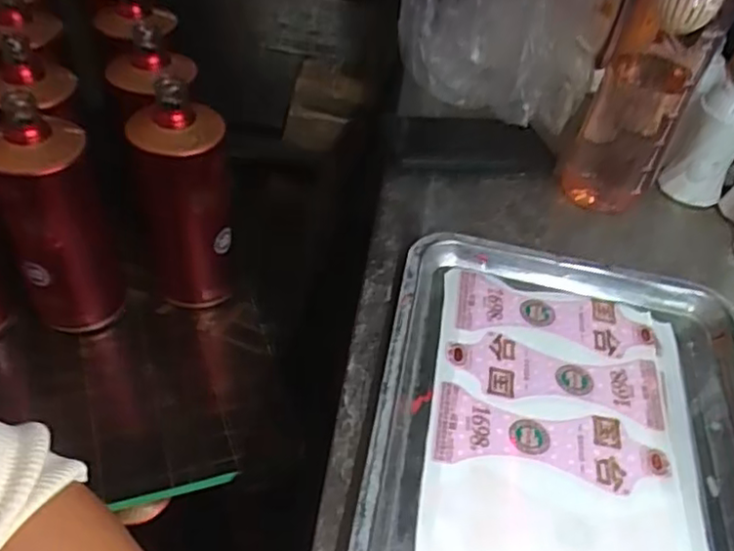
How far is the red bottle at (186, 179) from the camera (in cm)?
61.4
